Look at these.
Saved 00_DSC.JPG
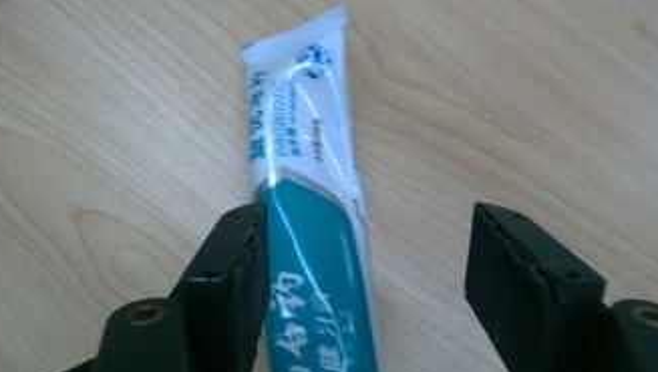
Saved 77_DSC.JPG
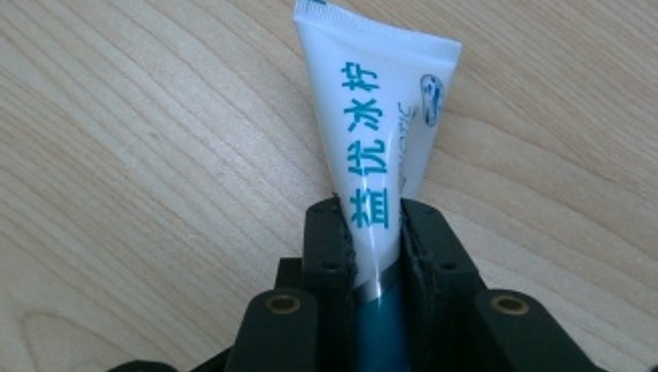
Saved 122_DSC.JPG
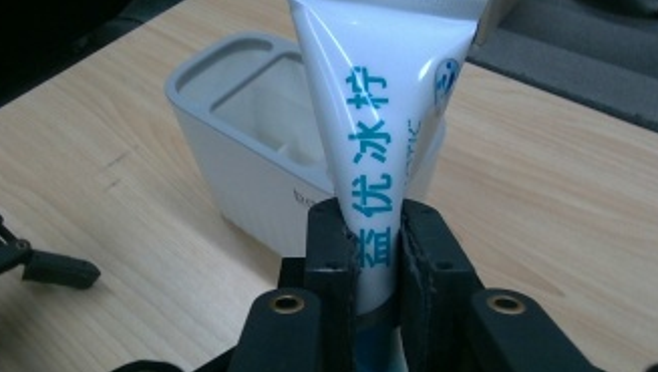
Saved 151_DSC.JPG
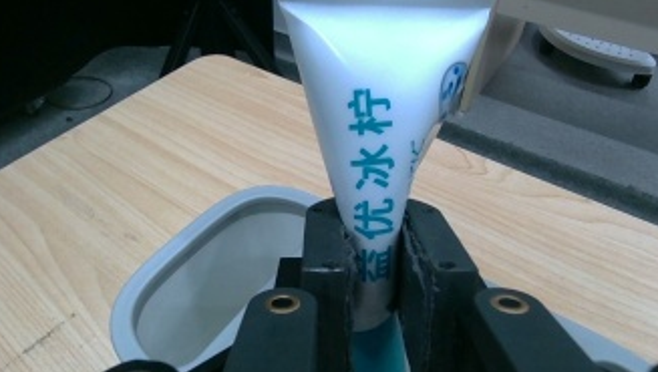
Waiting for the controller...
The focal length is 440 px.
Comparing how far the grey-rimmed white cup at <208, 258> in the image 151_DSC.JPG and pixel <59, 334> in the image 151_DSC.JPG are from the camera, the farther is pixel <59, 334> in the image 151_DSC.JPG.
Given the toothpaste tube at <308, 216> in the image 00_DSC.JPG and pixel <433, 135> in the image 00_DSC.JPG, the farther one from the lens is pixel <433, 135> in the image 00_DSC.JPG.
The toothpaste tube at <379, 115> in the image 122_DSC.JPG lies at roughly 8.7 centimeters from the camera.
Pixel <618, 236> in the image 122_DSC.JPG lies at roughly 30.1 centimeters from the camera.
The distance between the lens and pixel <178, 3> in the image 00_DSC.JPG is 18.6 centimeters.
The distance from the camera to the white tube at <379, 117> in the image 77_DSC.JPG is 8.7 centimeters.
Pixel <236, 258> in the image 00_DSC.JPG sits 7.6 centimeters from the camera.
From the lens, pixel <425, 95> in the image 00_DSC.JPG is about 18.2 centimeters away.
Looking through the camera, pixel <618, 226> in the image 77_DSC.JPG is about 12.3 centimeters away.
